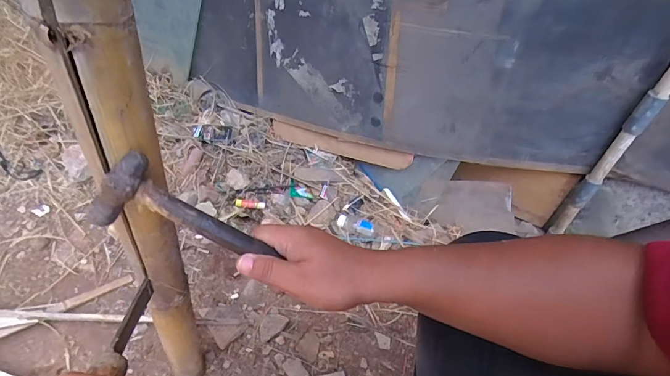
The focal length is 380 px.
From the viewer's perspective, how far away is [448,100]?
86.2 cm

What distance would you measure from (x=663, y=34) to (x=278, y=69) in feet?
2.745

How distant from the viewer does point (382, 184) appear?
102.7 centimetres

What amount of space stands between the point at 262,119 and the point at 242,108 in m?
0.089

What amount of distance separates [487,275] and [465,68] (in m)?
0.615

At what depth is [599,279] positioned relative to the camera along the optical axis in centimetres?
30.2

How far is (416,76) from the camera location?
0.857 metres

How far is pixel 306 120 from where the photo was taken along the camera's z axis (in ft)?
3.498

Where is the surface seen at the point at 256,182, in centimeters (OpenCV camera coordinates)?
(-20.8, -1.6, 101.2)

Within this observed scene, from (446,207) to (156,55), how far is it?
1.047 m

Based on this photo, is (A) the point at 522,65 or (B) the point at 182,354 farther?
(A) the point at 522,65

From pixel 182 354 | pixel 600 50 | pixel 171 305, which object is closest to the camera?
pixel 171 305

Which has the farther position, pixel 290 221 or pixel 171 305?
pixel 290 221

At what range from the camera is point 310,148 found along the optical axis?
1.098 m

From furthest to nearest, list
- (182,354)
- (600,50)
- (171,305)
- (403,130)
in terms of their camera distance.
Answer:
(403,130), (600,50), (182,354), (171,305)

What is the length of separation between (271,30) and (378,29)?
1.100 ft

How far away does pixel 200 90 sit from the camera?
1.225 meters

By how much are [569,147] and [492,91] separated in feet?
0.721

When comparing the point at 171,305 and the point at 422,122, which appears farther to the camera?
the point at 422,122

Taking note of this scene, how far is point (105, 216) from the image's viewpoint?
0.316 metres

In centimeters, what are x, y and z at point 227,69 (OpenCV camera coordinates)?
(-33.9, -37.3, 119.6)

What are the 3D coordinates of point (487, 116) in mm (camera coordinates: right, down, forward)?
(342, -162, 856)

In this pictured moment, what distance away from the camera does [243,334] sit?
29.19 inches
